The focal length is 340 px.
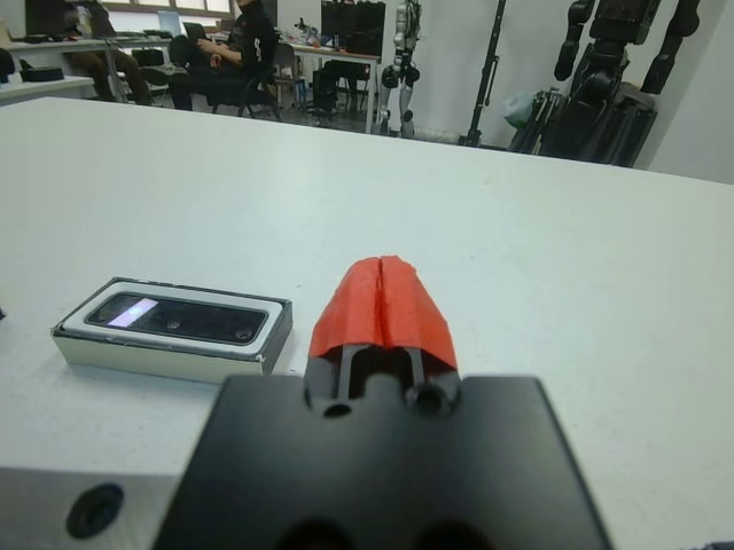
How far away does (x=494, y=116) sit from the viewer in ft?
9.521

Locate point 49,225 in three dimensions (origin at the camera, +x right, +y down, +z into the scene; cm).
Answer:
(-26.7, -5.8, 27.3)

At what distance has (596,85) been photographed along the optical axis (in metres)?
1.556

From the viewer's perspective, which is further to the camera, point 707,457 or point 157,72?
point 157,72

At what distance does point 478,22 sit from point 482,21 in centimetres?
2.6

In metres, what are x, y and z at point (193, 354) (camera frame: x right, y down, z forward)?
(-0.084, 0.026, 0.155)

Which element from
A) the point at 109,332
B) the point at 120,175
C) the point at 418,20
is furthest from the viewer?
the point at 418,20

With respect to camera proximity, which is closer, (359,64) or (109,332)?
(109,332)

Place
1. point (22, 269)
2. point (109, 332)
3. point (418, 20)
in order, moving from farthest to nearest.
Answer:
point (418, 20), point (22, 269), point (109, 332)

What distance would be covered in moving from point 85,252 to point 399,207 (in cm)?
27.4

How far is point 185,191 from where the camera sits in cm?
35.1

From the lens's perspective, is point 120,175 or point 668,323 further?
point 120,175

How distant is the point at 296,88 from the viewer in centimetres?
331.0

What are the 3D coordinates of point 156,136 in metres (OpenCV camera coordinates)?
(-0.320, -0.231, 0.492)

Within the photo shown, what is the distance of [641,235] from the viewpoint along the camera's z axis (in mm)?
370

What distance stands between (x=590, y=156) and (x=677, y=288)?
2.142 meters

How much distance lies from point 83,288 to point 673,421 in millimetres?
353

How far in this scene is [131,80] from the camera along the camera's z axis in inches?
105.39

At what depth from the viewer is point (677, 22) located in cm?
123.2

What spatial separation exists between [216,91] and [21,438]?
115.71 inches

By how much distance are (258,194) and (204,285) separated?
6.63 inches

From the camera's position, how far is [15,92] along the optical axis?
0.707 meters

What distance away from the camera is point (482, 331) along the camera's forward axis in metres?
0.220
